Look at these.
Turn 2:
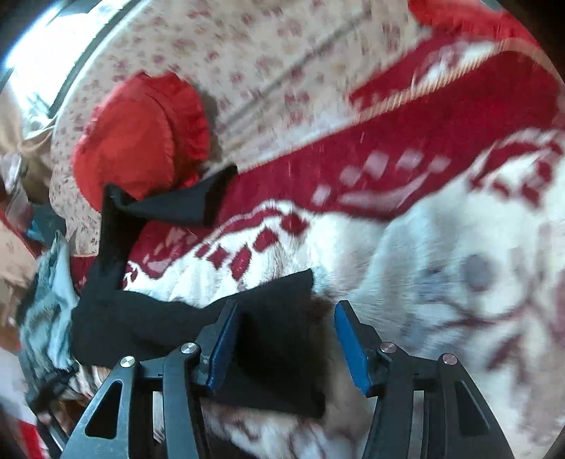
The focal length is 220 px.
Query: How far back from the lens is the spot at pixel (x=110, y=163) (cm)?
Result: Roughly 32.0 cm
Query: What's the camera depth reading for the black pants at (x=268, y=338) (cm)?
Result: Roughly 12.9 cm
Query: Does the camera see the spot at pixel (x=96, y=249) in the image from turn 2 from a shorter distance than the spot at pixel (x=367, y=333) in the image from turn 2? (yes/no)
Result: No
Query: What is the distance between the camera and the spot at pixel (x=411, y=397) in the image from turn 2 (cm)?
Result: Roughly 4.9 cm
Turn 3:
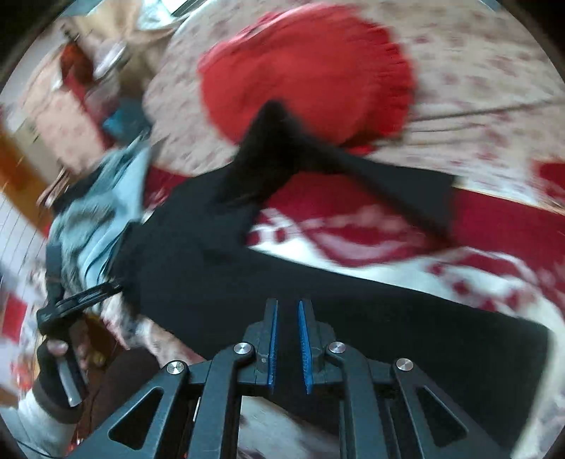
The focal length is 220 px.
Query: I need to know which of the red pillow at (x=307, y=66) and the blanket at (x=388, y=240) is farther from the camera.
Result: The red pillow
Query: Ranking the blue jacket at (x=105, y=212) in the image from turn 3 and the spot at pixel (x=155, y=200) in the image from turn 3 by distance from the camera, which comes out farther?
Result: The spot at pixel (x=155, y=200) in the image from turn 3
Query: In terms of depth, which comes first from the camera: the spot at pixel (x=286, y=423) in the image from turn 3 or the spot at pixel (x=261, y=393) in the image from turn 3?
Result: The spot at pixel (x=261, y=393) in the image from turn 3
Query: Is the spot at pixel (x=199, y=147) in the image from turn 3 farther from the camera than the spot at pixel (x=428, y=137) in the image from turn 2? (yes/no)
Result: Yes
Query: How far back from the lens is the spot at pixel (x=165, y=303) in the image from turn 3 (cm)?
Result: Roughly 21.8 cm
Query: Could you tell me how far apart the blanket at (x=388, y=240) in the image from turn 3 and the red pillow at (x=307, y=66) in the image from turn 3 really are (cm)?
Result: Roughly 28.1 cm
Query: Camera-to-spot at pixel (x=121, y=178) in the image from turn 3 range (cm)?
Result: Roughly 48.5 cm
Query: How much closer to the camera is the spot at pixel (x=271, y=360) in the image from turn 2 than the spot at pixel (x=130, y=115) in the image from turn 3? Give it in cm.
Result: 58.3 cm
